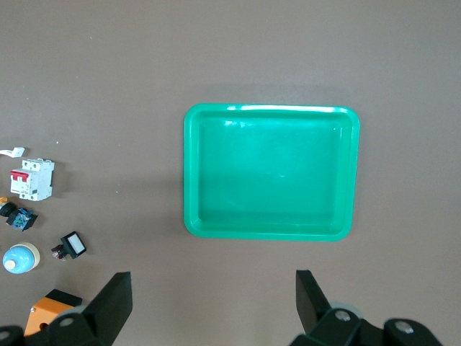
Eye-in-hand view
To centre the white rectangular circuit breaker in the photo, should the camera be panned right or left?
Left
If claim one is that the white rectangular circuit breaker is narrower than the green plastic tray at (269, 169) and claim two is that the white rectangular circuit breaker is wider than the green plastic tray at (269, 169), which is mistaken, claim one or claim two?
Claim two
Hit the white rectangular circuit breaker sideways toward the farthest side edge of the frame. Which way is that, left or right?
Right
